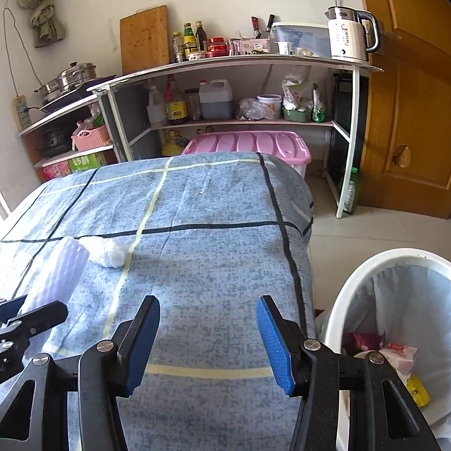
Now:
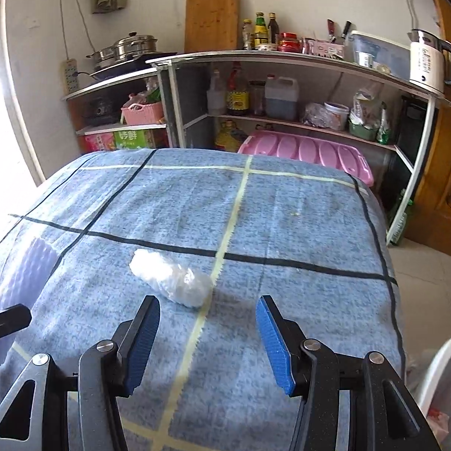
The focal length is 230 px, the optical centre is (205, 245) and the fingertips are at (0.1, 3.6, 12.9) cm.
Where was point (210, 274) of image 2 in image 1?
[131, 245]
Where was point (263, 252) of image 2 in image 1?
[169, 223]
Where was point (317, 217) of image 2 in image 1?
[218, 191]
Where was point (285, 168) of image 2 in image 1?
[197, 161]
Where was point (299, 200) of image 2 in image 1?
[204, 182]
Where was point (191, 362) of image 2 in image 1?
[118, 302]
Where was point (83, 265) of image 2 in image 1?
[48, 261]
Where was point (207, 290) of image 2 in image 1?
[124, 252]
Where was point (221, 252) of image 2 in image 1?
[140, 230]
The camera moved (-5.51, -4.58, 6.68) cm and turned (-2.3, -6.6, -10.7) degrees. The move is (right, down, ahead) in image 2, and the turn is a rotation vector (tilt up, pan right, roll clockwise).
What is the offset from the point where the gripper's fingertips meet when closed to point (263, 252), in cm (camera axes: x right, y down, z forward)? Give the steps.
In image 1: (169, 223)
Lens distortion: small
With the camera's turn undone = (169, 223) rotated by (2.3, 6.6, 10.7) degrees = (201, 210)
Disparity in x = 201 - 263 = -62 px
Pixels from centre = 201 - 205 = -4 px
Depth = (focal length * move right - pixels from centre * move ahead) / disparity = (230 * (-5.51) - (-4) * 6.68) / (-62) = (-1267.3 - (-26.72)) / (-62) = -1240.58 / (-62) = 20.0 cm
Right of the camera = (x - centre x) * depth / focal length = (263 - 205) * 20.0 / 230 = 5.0 cm
Down from the camera = (y - centre y) * depth / focal length = (252 - 245) * 20.0 / 230 = 0.6 cm
From the fingertips = (right, down, depth) - fingertips = (5.0, 0.6, 20.0) - (0.1, 3.6, 12.9) = (4.9, -3.0, 7.1) cm
Between the fingers? no
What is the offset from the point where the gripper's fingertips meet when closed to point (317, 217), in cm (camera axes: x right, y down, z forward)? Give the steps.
In image 1: (218, 191)
Lens distortion: too large to triangulate
Depth by eye: about 22.4 cm
Right of the camera: about 12.0 cm
Down from the camera: about -2.9 cm
From the fingertips = (right, down, depth) - fingertips = (12.0, -2.9, 22.4) - (0.1, 3.6, 12.9) = (11.9, -6.5, 9.5) cm
Between the fingers? no
